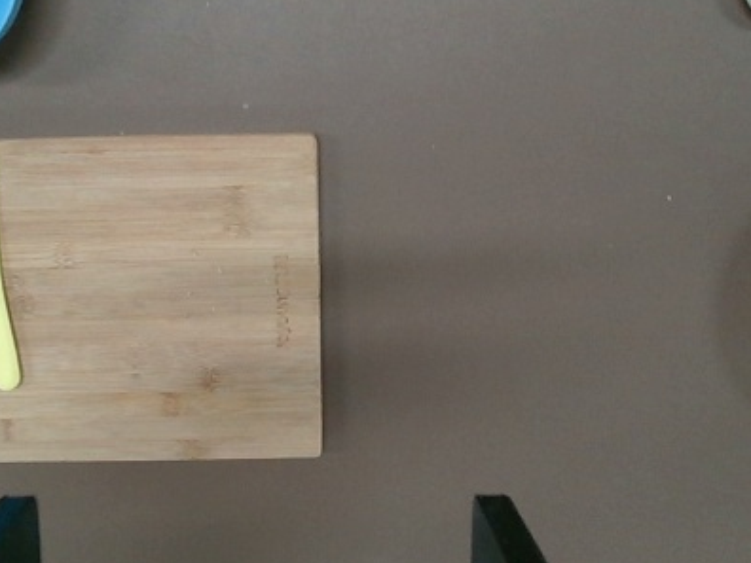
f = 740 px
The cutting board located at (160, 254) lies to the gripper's left.
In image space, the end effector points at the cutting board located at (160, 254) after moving up.
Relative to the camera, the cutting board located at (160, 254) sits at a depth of 52.0 cm.
